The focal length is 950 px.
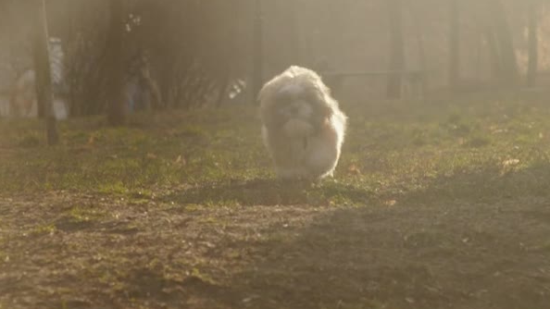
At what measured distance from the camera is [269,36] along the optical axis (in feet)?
113

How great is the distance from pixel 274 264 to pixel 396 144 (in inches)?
332

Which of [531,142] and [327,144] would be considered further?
[531,142]

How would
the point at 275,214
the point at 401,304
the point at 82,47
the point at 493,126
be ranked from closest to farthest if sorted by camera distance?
the point at 401,304 < the point at 275,214 < the point at 493,126 < the point at 82,47

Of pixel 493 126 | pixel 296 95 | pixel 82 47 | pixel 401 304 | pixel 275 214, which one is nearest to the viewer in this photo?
pixel 401 304

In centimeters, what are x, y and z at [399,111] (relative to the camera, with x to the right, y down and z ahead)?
(275, -95, 2103)

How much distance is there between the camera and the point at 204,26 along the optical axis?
3010 centimetres

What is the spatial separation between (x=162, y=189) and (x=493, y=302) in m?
4.64

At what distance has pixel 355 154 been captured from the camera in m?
12.9

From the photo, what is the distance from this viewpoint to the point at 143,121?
20550 mm

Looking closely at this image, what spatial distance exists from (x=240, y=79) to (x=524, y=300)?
30491mm

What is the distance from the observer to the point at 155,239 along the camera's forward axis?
21.0ft

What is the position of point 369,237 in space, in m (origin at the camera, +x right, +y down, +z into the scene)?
(0.65, 0.57, 6.50)

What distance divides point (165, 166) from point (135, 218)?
4585 mm

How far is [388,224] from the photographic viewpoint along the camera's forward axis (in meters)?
6.88

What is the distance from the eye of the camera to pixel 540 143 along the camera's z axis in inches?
509

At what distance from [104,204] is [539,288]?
3801 millimetres

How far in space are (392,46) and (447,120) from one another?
14.6m

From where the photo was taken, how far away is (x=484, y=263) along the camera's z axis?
6038 mm

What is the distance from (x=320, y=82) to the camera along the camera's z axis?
31.3 ft

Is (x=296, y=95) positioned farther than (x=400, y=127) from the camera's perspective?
No

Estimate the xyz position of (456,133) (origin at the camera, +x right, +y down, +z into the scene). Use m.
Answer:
(2.92, -0.34, 15.37)

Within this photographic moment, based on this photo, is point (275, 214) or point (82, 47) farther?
point (82, 47)
